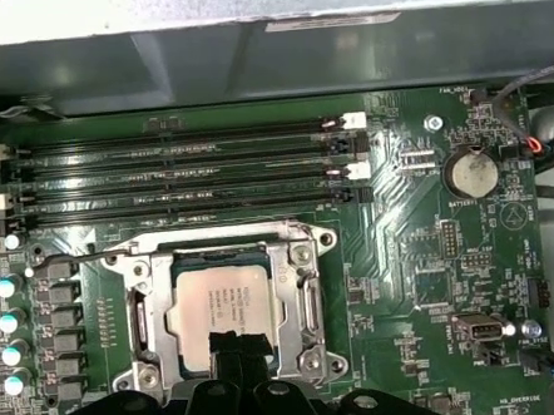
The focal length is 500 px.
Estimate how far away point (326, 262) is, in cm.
21.8
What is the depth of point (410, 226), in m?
0.218
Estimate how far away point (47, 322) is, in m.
0.215
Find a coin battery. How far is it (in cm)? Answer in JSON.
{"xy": [473, 173], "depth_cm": 21.3}
